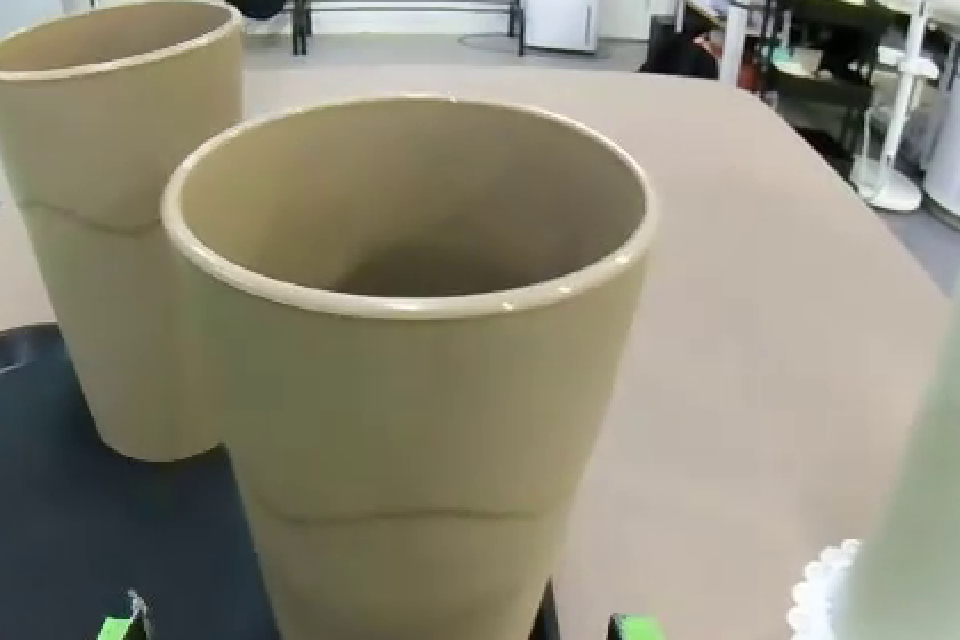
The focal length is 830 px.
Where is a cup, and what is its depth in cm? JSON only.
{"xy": [414, 270], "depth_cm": 19.5}
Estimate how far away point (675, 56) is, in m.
2.606
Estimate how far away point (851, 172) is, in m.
2.374
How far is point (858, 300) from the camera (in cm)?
39.5
